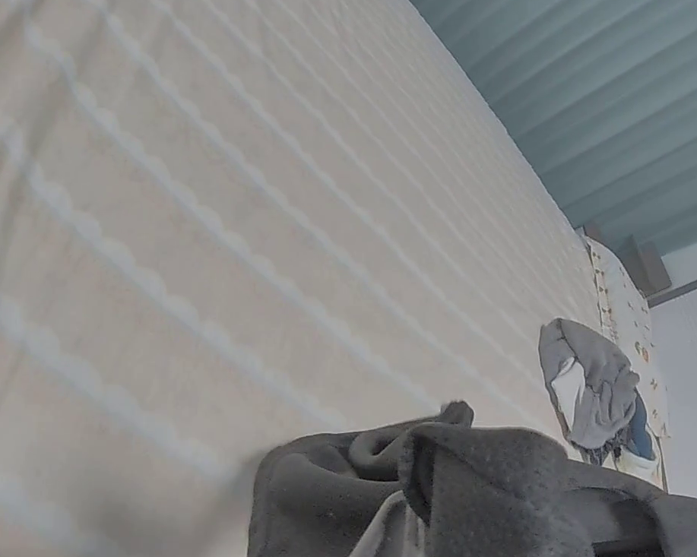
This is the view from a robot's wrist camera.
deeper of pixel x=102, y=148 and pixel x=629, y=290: pixel x=629, y=290
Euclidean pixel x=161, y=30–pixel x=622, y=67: 1.594 meters
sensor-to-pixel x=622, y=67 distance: 1.186 meters
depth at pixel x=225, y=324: 0.285 meters
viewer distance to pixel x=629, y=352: 0.931 meters
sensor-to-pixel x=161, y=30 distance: 0.349 meters
